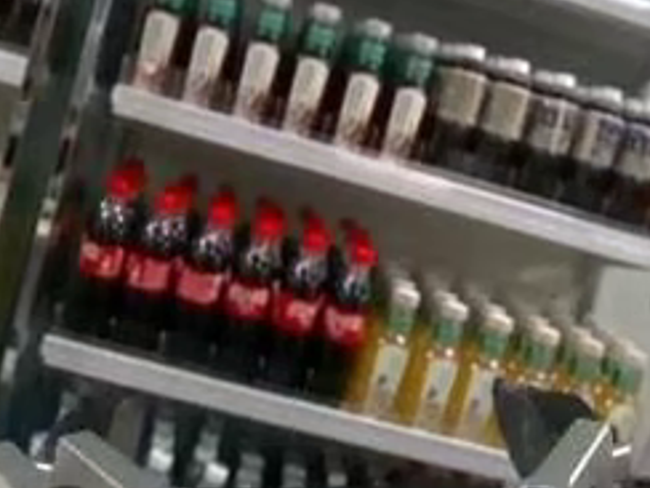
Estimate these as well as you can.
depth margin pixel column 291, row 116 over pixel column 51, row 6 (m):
0.2
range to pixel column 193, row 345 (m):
1.3
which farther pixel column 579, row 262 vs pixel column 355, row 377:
pixel column 579, row 262
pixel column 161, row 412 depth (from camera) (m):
1.4
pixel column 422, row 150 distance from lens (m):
1.3
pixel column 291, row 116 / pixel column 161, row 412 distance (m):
0.5
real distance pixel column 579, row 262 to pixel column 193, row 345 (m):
0.8
